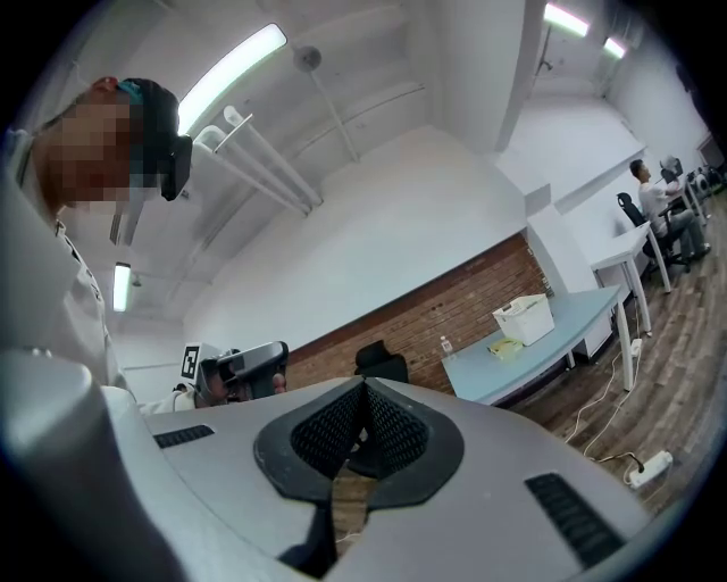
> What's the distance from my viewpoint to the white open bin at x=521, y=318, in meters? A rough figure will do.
About 0.74 meters
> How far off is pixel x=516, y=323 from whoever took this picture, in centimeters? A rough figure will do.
About 78 centimeters
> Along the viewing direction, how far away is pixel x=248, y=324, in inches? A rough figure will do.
About 75 inches
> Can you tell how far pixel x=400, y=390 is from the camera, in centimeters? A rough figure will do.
About 9 centimeters
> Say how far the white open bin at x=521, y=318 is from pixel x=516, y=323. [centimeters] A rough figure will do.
About 5 centimeters
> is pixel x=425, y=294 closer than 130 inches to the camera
Yep
